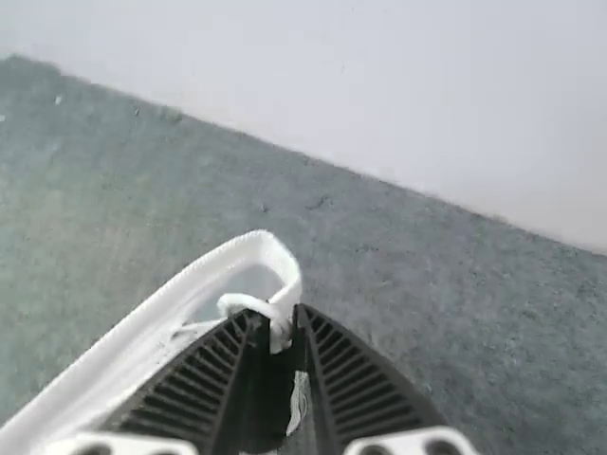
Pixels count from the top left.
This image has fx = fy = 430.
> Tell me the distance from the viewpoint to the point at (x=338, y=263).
Approx. 400 millimeters
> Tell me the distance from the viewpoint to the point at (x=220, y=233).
Approx. 420 millimeters
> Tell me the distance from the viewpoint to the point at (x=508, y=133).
Approx. 381 millimeters
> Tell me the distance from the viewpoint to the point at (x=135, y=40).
Approx. 471 millimeters
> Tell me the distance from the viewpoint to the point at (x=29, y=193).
Approx. 452 millimeters
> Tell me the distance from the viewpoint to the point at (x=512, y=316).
Approx. 370 millimeters
